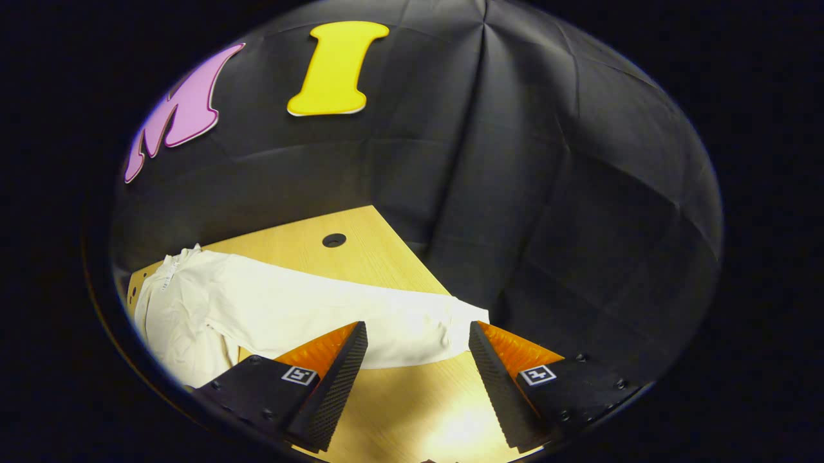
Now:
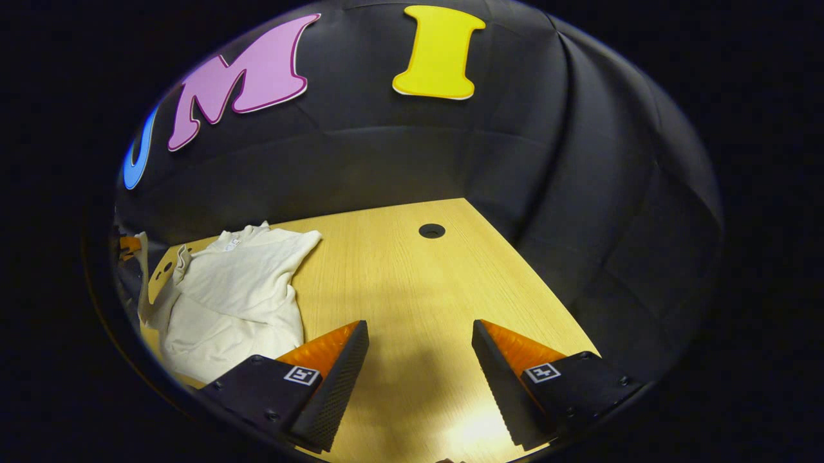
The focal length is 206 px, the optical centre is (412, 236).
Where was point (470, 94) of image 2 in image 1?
[361, 106]
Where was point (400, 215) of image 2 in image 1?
[308, 228]
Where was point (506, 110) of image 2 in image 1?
[401, 116]
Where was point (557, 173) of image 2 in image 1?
[460, 171]
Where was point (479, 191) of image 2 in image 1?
[385, 196]
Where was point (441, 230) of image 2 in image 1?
[343, 239]
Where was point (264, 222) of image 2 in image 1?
[196, 245]
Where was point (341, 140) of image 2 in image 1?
[248, 164]
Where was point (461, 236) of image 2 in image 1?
[360, 243]
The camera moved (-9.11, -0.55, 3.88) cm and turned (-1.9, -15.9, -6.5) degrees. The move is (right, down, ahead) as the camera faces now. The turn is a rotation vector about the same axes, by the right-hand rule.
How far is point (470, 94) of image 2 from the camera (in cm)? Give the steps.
In image 1: (361, 106)
Lens distortion: too large to triangulate
Depth ≈ 31.9 cm
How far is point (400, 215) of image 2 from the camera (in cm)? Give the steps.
In image 1: (308, 228)
Lens distortion: too large to triangulate
Depth ≈ 50.0 cm
